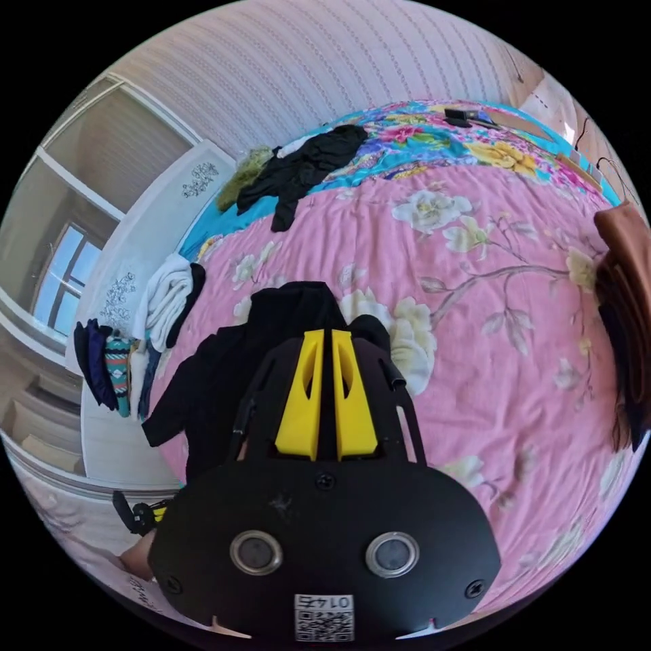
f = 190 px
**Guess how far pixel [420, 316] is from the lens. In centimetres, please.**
23.1

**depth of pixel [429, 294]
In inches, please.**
9.1

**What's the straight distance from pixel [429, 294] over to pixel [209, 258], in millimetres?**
763

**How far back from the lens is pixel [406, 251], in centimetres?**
26.4

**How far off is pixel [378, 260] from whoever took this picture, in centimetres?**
28.4

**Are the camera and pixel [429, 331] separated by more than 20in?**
no

